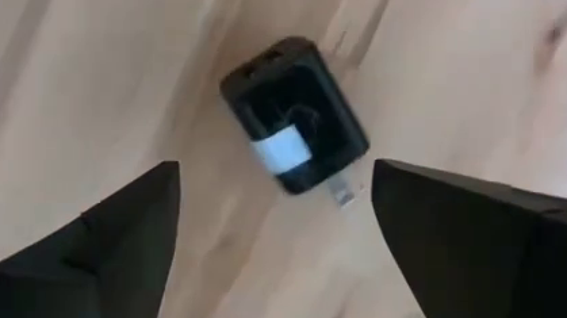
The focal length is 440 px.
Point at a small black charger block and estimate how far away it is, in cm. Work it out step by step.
Location: (279, 91)
Edge pixels: (252, 140), (338, 89)
Size in pixels = sqrt((338 - 252)^2 + (140 - 89)^2) = 100 px
Actual size: about 3.0 cm
Depth = focal length * actual size / size in pixels = 440 * 3.0 / 100 = 13.2 cm
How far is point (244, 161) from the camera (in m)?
0.16
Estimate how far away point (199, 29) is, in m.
0.15
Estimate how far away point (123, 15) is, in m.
0.15
